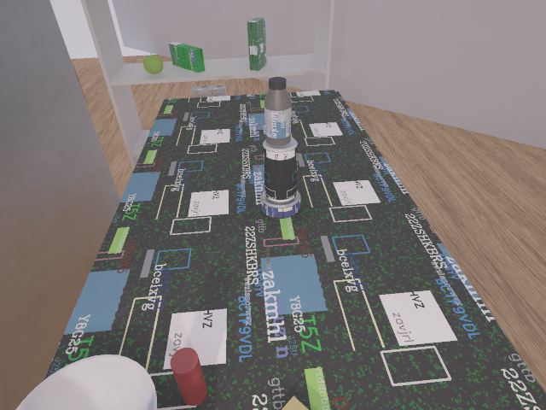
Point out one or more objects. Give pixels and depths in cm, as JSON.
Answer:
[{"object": "can", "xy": [281, 171], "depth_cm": 66.6}, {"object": "cylinder", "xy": [188, 376], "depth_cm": 40.0}, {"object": "bottle", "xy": [277, 113], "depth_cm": 61.4}]

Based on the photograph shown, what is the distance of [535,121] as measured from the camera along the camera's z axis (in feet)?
6.944

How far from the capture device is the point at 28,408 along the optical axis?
40.5cm

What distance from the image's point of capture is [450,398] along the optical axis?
17.38 inches

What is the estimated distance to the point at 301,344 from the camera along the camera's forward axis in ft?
1.655

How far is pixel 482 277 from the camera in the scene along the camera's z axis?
136.8 centimetres

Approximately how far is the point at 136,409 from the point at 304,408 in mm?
204

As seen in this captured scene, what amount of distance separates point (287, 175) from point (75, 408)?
474mm

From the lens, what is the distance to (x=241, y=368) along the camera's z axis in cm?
47.9

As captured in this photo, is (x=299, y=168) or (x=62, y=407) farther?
(x=299, y=168)

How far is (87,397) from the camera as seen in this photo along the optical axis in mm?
442

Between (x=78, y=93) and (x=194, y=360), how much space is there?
1163 mm

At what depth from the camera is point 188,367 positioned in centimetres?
39.9

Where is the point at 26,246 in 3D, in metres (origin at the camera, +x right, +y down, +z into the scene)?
(-0.625, 0.105, 0.896)

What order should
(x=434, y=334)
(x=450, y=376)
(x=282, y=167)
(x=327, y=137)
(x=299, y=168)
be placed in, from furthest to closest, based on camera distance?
(x=327, y=137) > (x=299, y=168) > (x=282, y=167) > (x=434, y=334) > (x=450, y=376)

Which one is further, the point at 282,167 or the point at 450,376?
the point at 282,167

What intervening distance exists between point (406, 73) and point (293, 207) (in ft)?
7.076

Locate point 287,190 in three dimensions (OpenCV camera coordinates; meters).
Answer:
(0.030, -0.028, 0.697)
